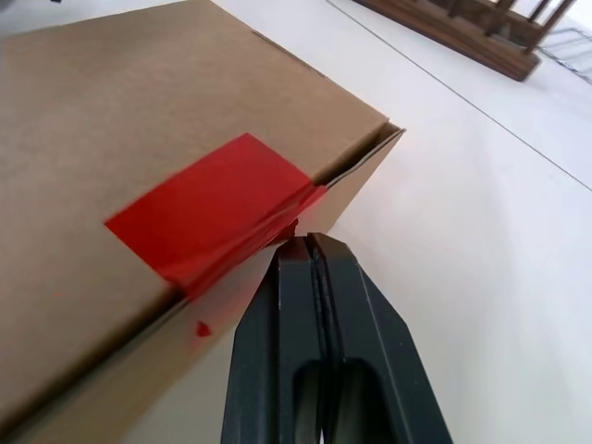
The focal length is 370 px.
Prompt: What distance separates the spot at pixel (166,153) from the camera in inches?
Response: 3.7 inches

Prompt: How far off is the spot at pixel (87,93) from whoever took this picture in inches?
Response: 3.9 inches

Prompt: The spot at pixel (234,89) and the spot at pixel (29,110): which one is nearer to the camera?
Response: The spot at pixel (29,110)

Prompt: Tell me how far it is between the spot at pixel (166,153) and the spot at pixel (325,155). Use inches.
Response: 1.7 inches

